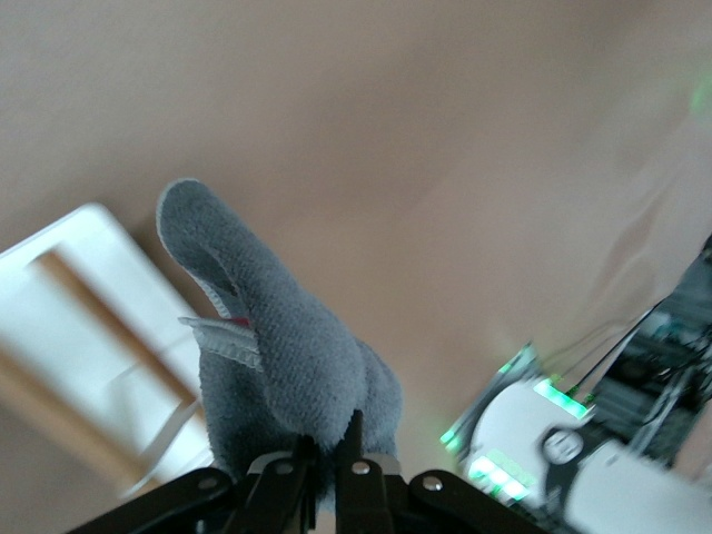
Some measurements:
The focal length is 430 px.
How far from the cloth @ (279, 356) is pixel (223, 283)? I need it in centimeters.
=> 4.4 cm
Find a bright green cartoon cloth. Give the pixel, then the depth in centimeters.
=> not visible
